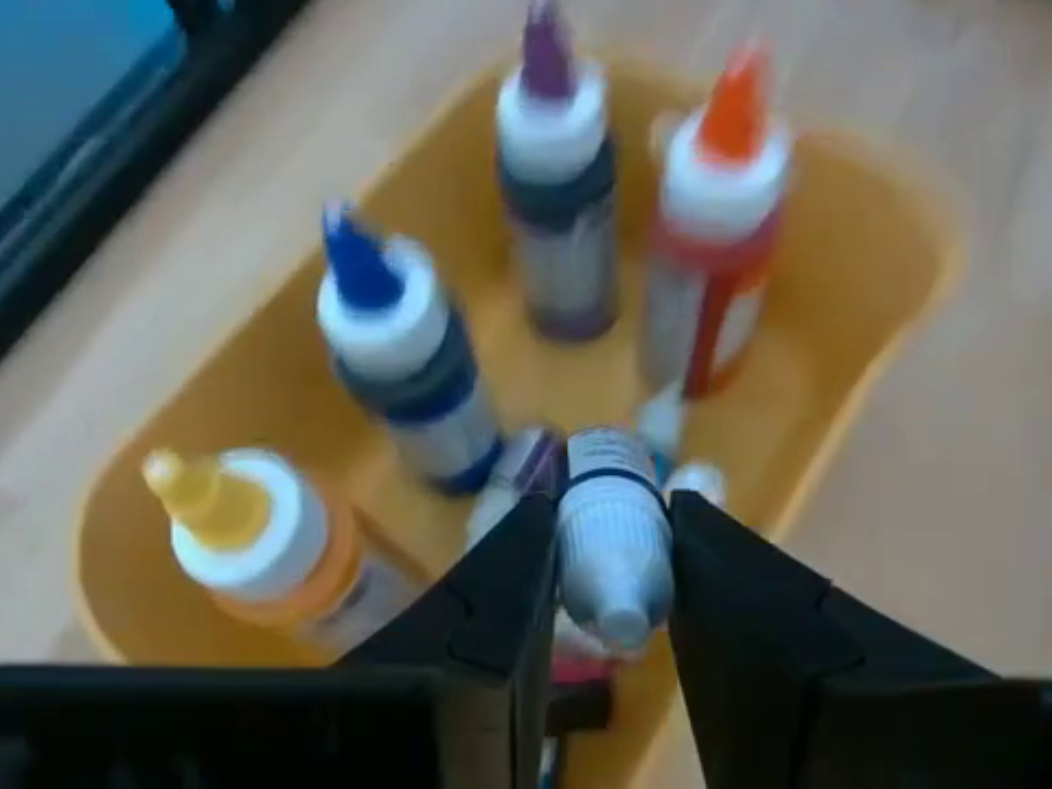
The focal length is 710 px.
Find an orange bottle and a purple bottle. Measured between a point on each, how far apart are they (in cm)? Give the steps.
Orange bottle: pixel (275, 544), depth: about 13.5 cm
Purple bottle: pixel (555, 163), depth: about 18.0 cm
Offset across the image: about 10.4 cm
Depth offset = 18.0 - 13.5 = 4.5 cm
Total distance = sqrt(offset across the image^2 + depth offset^2) = sqrt(10.4^2 + 4.5^2) = 11.3 cm
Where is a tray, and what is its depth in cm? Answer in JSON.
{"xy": [868, 250], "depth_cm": 19.5}
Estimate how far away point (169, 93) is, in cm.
32.3
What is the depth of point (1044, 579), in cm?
20.7
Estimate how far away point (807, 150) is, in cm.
19.2
